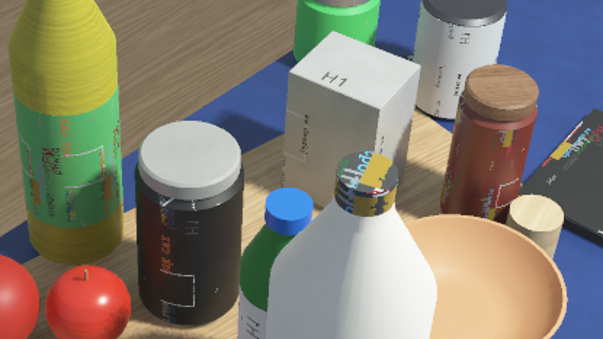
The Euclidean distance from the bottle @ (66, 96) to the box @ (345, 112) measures nine inches.
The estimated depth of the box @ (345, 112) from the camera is thirty-eight inches.
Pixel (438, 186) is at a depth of forty-two inches.
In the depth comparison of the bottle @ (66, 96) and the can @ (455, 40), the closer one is the bottle.
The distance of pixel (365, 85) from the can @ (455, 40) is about six inches.
